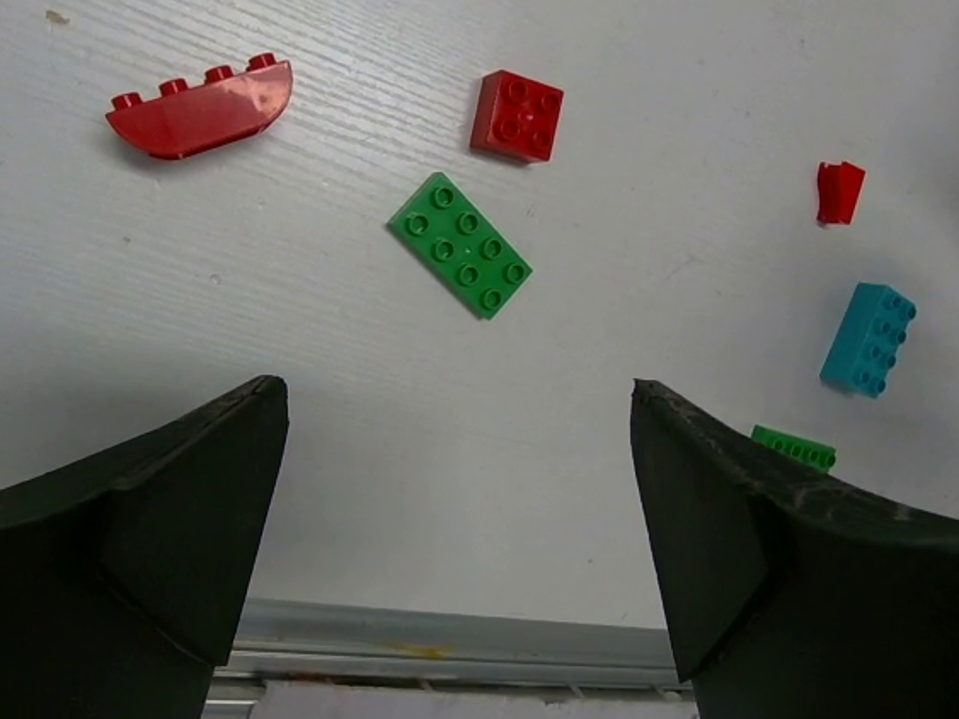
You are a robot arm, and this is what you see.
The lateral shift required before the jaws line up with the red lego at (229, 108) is 8.3cm left.
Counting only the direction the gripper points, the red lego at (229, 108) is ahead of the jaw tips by 12.1cm.
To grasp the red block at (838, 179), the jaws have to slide right.
